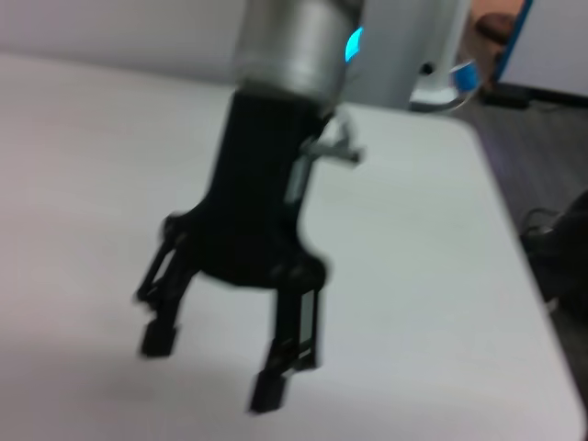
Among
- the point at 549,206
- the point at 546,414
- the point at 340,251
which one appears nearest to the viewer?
the point at 546,414

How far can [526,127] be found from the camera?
2.15m

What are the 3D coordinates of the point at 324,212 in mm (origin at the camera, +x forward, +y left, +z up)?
(509, -33, 11)

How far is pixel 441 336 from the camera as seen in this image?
0.42 m

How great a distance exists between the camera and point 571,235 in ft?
3.90

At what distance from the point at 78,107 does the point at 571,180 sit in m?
1.78

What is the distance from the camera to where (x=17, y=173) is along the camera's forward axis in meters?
0.49

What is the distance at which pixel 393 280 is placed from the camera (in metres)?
0.46

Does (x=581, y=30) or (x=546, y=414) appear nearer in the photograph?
(x=546, y=414)

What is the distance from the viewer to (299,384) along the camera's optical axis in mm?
372

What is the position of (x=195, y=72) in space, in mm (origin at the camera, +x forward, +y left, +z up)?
(692, 114, 188)

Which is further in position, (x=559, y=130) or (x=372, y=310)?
(x=559, y=130)

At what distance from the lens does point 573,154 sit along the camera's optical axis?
6.704 feet

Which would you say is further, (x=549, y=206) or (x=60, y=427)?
(x=549, y=206)

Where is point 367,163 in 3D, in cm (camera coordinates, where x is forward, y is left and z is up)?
(57.6, -8.2, 6.2)

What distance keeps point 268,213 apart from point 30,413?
21.0cm

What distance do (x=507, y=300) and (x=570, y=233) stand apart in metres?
0.85

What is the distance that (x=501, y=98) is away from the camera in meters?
2.26

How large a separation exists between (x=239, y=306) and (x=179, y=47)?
387 mm

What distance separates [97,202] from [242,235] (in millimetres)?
281

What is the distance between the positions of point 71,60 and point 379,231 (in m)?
0.43

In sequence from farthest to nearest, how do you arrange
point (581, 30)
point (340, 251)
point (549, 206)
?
point (581, 30)
point (549, 206)
point (340, 251)

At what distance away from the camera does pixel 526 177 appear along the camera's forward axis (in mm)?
1887
